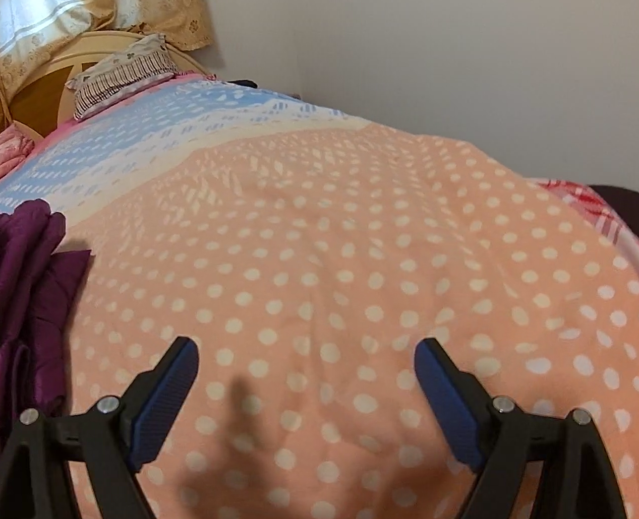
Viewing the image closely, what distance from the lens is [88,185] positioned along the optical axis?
38.3 cm

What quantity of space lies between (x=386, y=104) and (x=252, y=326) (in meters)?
1.399

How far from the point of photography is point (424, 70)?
0.982 meters

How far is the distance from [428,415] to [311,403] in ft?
0.171

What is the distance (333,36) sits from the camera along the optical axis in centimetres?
128.6

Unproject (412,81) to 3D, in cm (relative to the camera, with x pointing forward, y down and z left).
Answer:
(107.1, -72.2, -39.0)

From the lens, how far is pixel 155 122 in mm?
563

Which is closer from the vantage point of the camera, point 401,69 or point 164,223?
point 164,223

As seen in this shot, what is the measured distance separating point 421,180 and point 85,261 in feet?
1.014

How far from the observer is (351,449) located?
11.0cm

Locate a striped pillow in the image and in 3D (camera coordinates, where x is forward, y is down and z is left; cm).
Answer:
(121, 70), at (108.7, -95.0, 97.5)

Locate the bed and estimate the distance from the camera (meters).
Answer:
[363, 266], 0.183 meters

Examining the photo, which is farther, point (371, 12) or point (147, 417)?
point (371, 12)

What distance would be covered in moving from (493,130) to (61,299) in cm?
117.8

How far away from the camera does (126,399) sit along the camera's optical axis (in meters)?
0.066

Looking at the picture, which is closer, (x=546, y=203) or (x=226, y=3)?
(x=546, y=203)

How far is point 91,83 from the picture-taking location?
1034 millimetres

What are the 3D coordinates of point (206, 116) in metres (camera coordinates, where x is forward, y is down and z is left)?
(0.501, -0.266, 0.207)

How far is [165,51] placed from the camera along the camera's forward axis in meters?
1.229

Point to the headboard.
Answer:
(39, 105)
